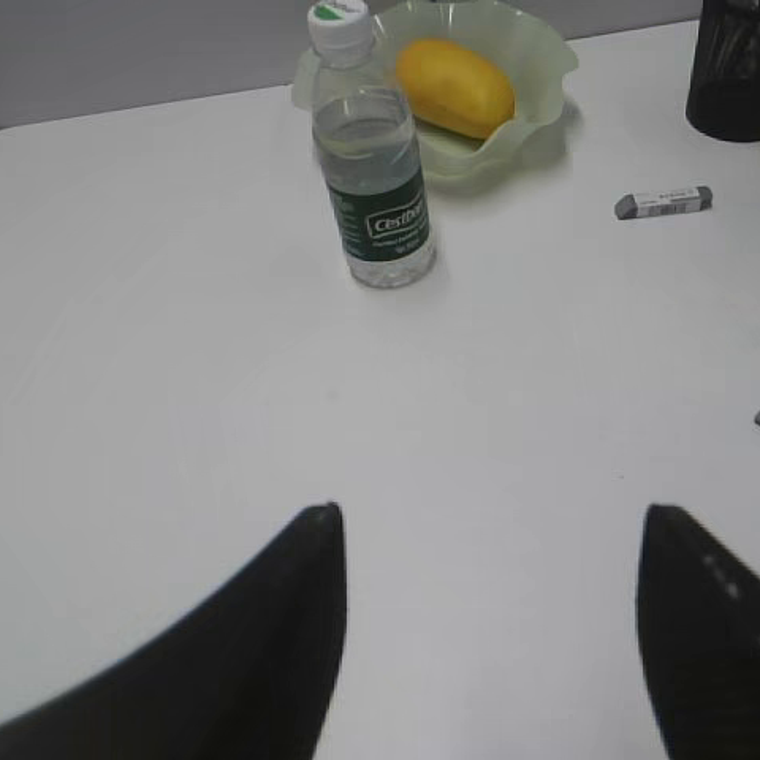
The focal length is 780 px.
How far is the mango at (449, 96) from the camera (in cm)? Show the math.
Actual size ~ 6.0 cm
Edge pixels: (436, 124), (472, 52)
Apparent size = sqrt((472 - 436)**2 + (124 - 52)**2) = 80 px
Depth = focal length * actual size / apparent size = 780 * 6.0 / 80 = 58.5 cm
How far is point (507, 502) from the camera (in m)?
0.399
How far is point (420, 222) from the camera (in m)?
0.483
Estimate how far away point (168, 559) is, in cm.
38.9
